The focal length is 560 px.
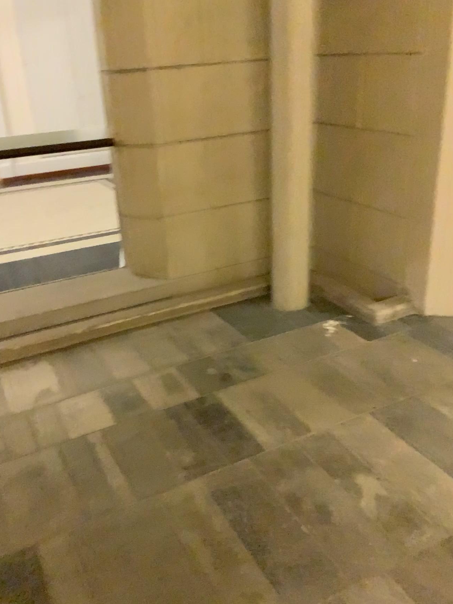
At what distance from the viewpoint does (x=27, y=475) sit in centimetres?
202

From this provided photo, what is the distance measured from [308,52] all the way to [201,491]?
2.10 meters

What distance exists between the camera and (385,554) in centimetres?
166

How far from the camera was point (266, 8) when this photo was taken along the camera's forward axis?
305 centimetres

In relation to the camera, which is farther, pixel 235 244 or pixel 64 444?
pixel 235 244

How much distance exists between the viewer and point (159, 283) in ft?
11.1

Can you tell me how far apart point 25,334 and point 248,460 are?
58.7 inches

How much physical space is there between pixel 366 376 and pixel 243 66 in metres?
1.86

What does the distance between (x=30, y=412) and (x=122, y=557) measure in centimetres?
93

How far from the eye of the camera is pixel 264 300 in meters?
3.38

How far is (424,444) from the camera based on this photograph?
6.88 feet

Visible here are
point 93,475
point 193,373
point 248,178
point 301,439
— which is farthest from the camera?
point 248,178

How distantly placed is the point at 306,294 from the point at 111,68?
1697 millimetres

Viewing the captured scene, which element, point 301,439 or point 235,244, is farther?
point 235,244

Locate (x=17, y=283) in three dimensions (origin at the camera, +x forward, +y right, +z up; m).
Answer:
(3.78, -1.43, 0.12)

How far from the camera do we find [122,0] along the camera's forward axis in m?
2.81

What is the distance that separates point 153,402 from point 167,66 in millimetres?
1765

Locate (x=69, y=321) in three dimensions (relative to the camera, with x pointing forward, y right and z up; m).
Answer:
(3.03, -0.85, -0.10)

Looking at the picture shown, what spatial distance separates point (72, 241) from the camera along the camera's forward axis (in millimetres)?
4541

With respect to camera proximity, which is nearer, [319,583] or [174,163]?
[319,583]

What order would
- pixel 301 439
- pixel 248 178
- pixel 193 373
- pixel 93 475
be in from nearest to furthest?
pixel 93 475 → pixel 301 439 → pixel 193 373 → pixel 248 178

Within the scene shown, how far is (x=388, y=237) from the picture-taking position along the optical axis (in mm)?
3191

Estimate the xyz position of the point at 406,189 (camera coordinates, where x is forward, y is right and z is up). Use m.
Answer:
(2.98, 0.96, 0.60)
